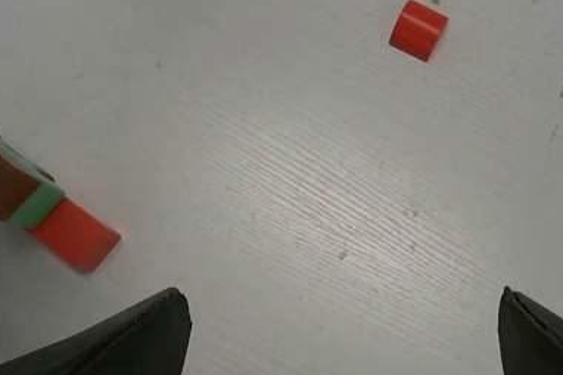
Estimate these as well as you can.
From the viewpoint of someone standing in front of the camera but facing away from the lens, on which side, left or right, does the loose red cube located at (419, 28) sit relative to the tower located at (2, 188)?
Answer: Right.
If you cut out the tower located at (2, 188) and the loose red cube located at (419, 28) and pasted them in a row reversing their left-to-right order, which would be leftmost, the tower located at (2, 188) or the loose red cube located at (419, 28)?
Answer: The loose red cube.
